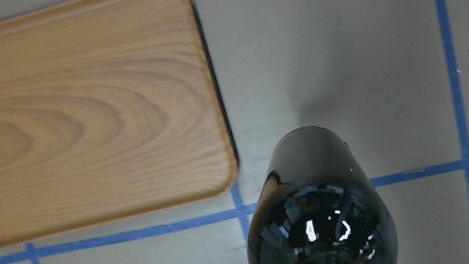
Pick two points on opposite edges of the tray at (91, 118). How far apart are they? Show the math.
Real span ≈ 22.7 cm
Edges: (70, 1), (121, 217)
Span in the image = √((121 − 70)² + (217 − 1)²) = 222 px
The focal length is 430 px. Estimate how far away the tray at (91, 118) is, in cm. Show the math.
Distance from the camera = focal length × real span / span in the image = 430 × 22.7 / 222 = 44.0 cm
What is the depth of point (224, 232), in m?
0.468
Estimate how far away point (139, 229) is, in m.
0.472
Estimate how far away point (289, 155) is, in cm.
27.5
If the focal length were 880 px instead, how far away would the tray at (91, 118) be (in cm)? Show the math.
Distance from the camera = focal length × real span / span in the image = 880 × 22.7 / 222 = 90.0 cm
